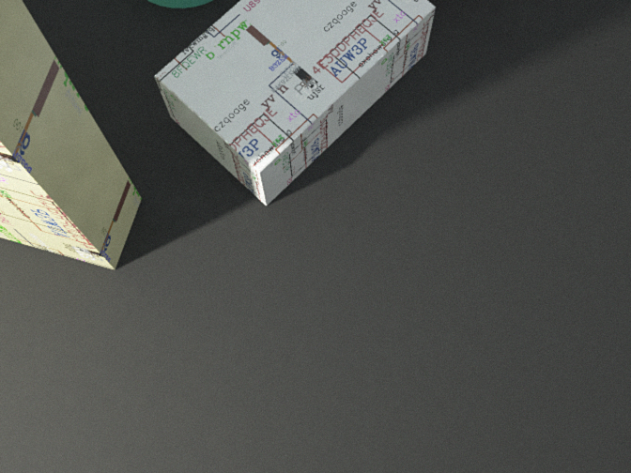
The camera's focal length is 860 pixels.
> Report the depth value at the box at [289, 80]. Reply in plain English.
Depth: 54.4 centimeters.
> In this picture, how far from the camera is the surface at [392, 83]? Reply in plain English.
I'd say 60.6 centimeters.
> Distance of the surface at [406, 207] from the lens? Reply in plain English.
That's 58.2 centimeters.
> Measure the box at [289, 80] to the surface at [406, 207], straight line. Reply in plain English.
Around 11.8 centimeters.
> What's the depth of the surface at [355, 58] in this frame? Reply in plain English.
54.8 centimeters, roughly.
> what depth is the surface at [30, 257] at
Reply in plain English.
Approximately 57.6 centimeters.
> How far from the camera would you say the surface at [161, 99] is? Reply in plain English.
61.0 centimeters.
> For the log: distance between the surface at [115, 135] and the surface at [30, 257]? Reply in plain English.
Estimated: 10.3 centimeters.
